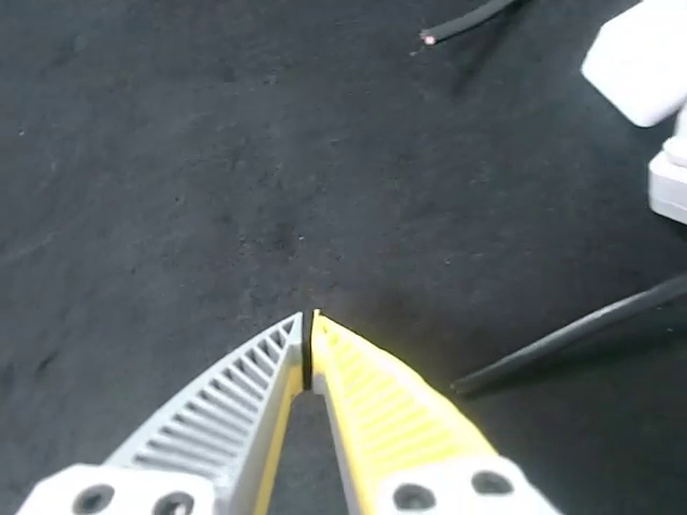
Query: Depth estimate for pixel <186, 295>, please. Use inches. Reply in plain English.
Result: The distance from the camera to pixel <186, 295> is 5.7 in.
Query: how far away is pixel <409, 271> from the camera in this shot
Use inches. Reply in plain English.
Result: Seen from the camera, pixel <409, 271> lies at a depth of 5.5 in.
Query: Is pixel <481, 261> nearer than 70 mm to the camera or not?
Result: nope
